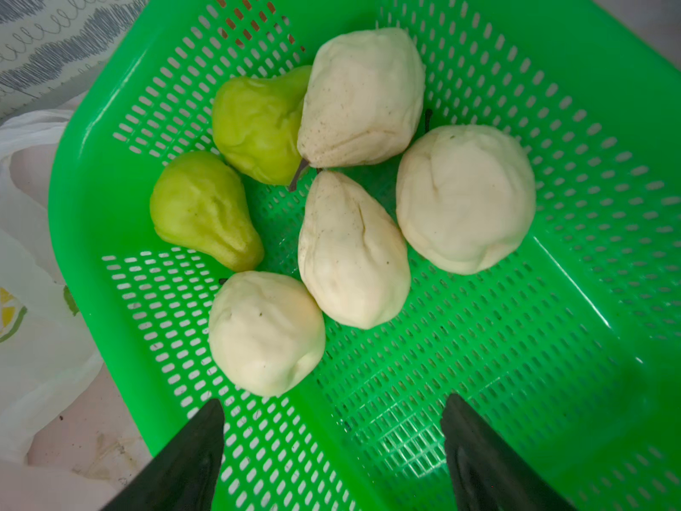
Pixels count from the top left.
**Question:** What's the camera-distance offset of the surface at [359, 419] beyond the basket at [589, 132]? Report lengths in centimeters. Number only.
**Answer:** 9.2

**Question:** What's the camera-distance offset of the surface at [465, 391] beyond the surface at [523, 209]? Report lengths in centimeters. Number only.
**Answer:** 6.7

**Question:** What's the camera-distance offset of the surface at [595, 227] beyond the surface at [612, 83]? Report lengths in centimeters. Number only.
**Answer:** 4.7

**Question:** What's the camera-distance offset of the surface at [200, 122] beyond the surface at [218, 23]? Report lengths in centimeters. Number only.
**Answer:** 3.7

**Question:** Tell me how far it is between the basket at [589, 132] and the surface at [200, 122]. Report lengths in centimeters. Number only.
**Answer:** 22.8

